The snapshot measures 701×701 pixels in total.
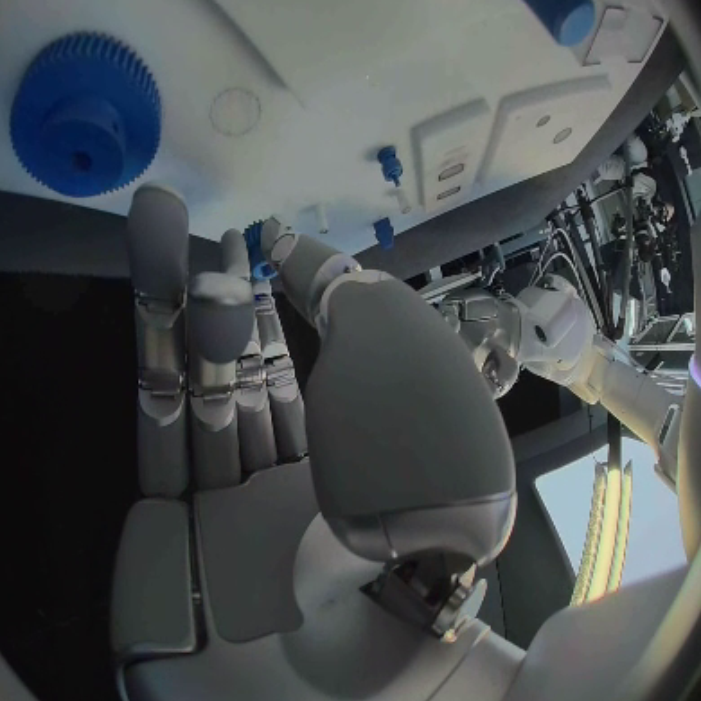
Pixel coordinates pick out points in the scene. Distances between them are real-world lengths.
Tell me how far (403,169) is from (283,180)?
0.307ft

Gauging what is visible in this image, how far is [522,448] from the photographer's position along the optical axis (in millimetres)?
2395

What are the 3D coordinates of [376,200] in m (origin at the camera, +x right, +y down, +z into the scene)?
(0.026, -0.107, 0.201)

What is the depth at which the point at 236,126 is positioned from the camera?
8.3 cm

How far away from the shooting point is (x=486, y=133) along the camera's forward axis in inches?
5.32

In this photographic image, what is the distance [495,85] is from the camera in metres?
0.097

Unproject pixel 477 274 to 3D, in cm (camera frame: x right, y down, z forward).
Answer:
(84.1, -38.0, 145.2)

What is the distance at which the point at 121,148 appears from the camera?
0.045 m

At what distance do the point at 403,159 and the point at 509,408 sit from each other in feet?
10.467

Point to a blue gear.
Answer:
(85, 108)

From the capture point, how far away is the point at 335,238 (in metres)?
0.251

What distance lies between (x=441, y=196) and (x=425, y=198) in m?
0.019

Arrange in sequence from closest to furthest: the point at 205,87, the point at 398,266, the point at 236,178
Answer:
the point at 205,87, the point at 236,178, the point at 398,266

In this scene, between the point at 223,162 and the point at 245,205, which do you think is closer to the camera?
the point at 223,162

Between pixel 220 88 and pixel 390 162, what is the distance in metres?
0.109

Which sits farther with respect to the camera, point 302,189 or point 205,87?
point 302,189

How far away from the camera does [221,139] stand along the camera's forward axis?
0.281 feet

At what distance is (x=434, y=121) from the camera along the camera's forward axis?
11.9cm
